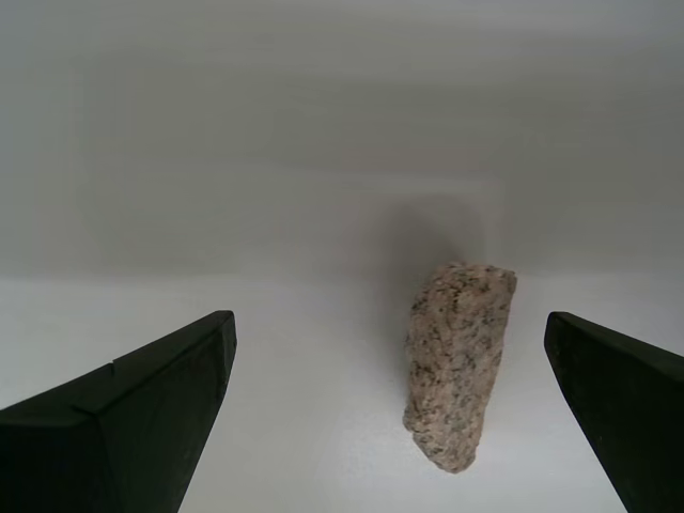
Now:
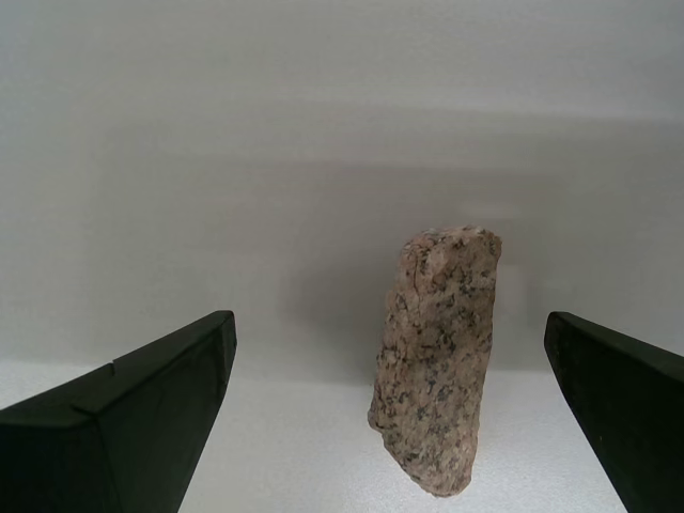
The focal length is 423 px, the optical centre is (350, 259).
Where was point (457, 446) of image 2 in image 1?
[470, 437]
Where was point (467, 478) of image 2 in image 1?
[473, 456]
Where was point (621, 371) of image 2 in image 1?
on the gripper
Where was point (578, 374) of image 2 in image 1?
on the gripper
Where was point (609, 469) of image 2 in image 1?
on the gripper
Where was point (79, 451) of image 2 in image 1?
on the gripper
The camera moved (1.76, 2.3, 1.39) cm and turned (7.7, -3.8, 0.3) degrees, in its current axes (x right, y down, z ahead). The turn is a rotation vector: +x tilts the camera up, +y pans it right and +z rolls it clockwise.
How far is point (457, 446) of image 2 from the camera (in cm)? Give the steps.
Same point in image 1: (470, 437)
Lens distortion: small
With the camera's turn undone = (470, 437) rotated by (-7.7, 3.8, -0.3) degrees = (512, 513)
Parallax in y = 513 - 446 = 67 px
Pixels from centre = 513 - 259 = 254 px
Depth = (focal length × move down - pixels from centre × move ahead) / parallax = (423 × 2.3 - 254 × 1.39) / 67 = (972.9 - 353.06) / 67 = 619.84 / 67 = 9.3 cm
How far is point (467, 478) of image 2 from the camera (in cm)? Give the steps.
Same point in image 1: (473, 456)
Lens distortion: small
With the camera's turn undone = (473, 456) rotated by (-7.7, 3.8, -0.3) degrees = (516, 535)
Parallax in y = 535 - 478 = 57 px
Pixels from centre = 535 - 259 = 276 px
Depth = (focal length × move down - pixels from centre × move ahead) / parallax = (423 × 2.3 - 276 × 1.39) / 57 = (972.9 - 383.64) / 57 = 589.26 / 57 = 10.3 cm
